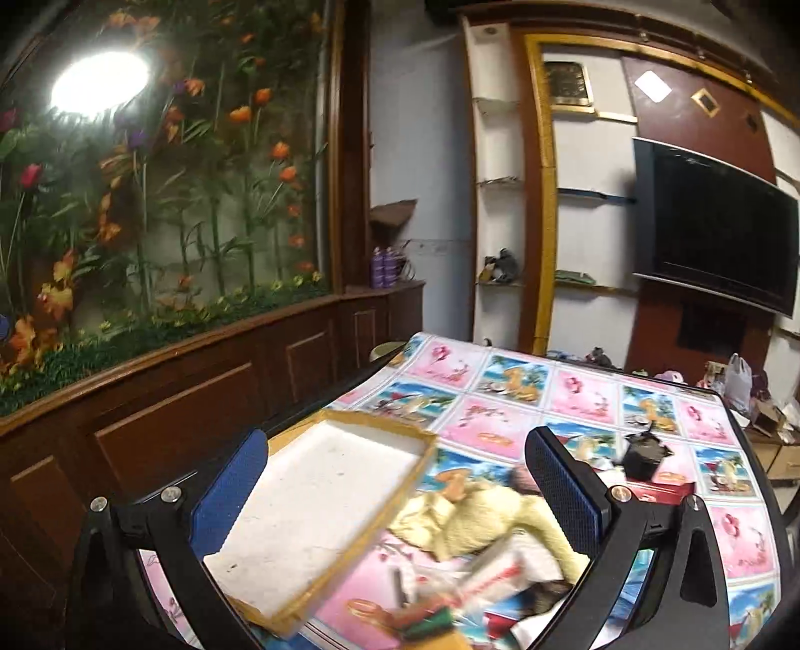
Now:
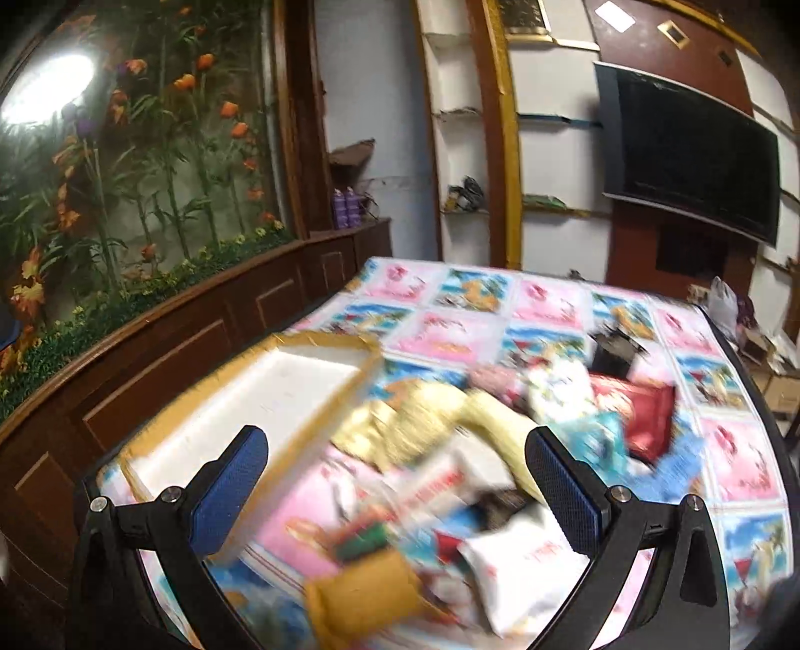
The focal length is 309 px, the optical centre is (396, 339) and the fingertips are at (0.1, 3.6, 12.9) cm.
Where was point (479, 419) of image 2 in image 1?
[536, 522]
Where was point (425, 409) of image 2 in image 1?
[487, 509]
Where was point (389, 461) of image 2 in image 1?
[448, 552]
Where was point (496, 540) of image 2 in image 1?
[540, 619]
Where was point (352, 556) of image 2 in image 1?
[415, 635]
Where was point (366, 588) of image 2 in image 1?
out of view
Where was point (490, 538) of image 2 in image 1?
[536, 618]
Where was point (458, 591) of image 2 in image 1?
out of view
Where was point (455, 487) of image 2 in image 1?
[513, 579]
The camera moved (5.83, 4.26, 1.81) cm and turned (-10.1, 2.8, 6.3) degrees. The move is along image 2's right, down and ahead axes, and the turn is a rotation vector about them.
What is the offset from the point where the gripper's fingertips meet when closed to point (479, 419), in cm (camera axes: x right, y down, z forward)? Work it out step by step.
Match in image 1: (536, 522)
Lens distortion: too large to triangulate
Depth by eye ≈ 20.6 cm
Right of the camera ≈ 5.8 cm
Down from the camera ≈ 5.6 cm
Offset = (right, down, depth) − fingertips = (5.8, 5.6, 20.6) − (0.1, 3.6, 12.9) = (5.7, 2.0, 7.7) cm
Between the fingers? no
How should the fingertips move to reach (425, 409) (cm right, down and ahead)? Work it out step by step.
Match in image 1: (487, 509)
Lens distortion: too large to triangulate
Depth by eye ≈ 23.1 cm
Right of the camera = (x − centre x) × depth / focal length = (425 − 396) × 23.1 / 309 = 2.2 cm
Down from the camera = (y − centre y) × depth / focal length = (409 − 339) × 23.1 / 309 = 5.2 cm
Offset = (right, down, depth) − fingertips = (2.2, 5.2, 23.1) − (0.1, 3.6, 12.9) = (2.1, 1.6, 10.2) cm
Between the fingers? no
